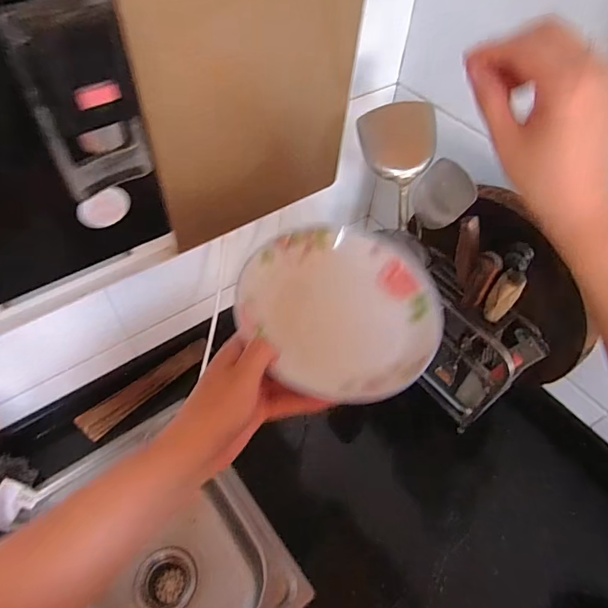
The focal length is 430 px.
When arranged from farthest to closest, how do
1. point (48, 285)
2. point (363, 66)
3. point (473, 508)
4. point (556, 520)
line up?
point (473, 508), point (556, 520), point (363, 66), point (48, 285)

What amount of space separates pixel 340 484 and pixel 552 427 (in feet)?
1.875

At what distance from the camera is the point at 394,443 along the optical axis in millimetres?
1122

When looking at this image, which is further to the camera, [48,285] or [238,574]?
[238,574]

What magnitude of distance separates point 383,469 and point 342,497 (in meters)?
0.141

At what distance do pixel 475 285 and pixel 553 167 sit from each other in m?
0.378

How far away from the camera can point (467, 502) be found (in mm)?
988

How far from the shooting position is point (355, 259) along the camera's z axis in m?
0.430

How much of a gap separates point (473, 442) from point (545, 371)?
0.259 meters

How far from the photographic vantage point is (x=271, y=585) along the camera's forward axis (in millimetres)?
665

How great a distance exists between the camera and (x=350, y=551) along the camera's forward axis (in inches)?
44.16

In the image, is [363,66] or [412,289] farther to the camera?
[363,66]

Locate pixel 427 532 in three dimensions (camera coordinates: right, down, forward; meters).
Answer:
(0.299, 0.551, 1.044)

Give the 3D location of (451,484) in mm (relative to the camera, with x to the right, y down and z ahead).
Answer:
(349, 427, 1021)

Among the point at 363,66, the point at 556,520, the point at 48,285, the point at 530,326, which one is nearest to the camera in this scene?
the point at 48,285

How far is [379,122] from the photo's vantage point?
0.694 meters

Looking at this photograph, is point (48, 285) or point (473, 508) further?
point (473, 508)

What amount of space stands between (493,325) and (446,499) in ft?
1.873

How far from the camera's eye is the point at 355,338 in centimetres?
38.2

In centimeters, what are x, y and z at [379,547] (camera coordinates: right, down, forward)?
(19.0, 61.8, 109.6)

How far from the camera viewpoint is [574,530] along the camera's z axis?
0.796 meters

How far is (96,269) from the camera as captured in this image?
0.382m

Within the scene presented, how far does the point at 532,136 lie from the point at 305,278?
0.221m
